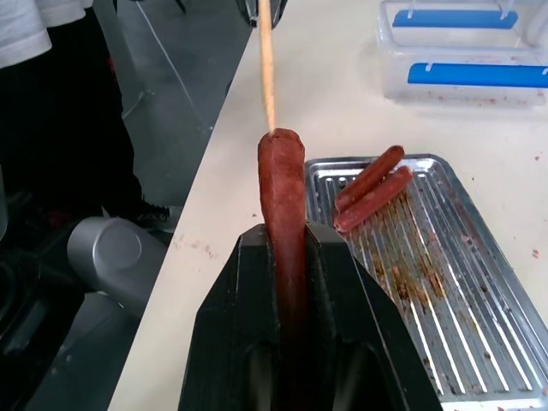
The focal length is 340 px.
Find the difference in distance from the camera, the surface at (x=423, y=88) versus the sausage at (x=282, y=201). Answer in inches. Round it. Leave out the unit. Answer: 11
Find the difference in distance from the camera, the surface at (x=133, y=227) versus the surface at (x=442, y=312). Answer in inches. Round it. Leave out the unit. Answer: 8
Find the difference in distance from the camera, the surface at (x=69, y=231) versus the surface at (x=461, y=384). Answer in inches. Round it. Leave out the unit. Answer: 8
